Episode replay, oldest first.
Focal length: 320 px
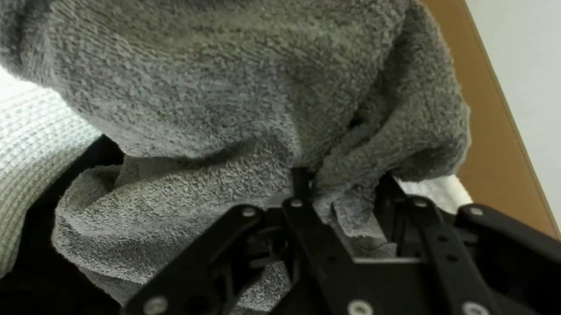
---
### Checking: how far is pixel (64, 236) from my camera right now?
269 mm.

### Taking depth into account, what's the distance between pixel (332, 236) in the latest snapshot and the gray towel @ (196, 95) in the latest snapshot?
89 mm.

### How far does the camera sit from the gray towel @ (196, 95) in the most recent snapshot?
147 mm.

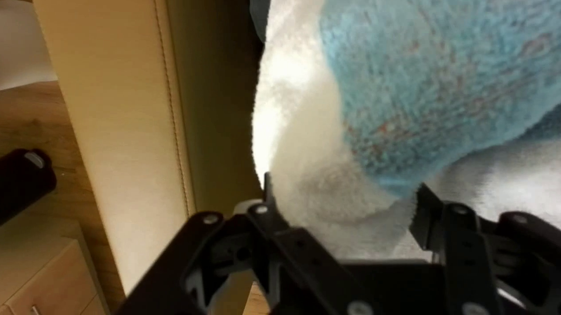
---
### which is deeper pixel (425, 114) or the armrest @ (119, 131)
The armrest @ (119, 131).

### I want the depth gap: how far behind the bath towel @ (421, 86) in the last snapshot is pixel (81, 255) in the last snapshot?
1200 mm.

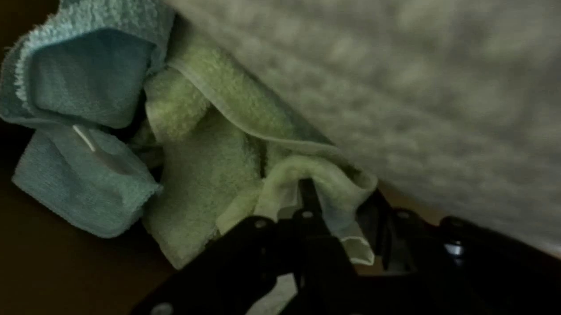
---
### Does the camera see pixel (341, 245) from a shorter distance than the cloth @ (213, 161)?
Yes.

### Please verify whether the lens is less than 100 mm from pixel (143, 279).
No.

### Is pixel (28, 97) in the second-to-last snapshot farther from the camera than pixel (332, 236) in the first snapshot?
Yes.

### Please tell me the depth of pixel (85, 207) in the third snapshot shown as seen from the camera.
216 mm.

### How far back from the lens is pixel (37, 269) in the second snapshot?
1117 mm.

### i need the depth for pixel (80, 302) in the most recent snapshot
174 mm.

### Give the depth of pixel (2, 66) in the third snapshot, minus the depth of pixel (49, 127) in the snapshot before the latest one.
-954 mm.

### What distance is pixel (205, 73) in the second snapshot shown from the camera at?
269 mm.

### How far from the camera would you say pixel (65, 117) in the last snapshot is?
172 mm.

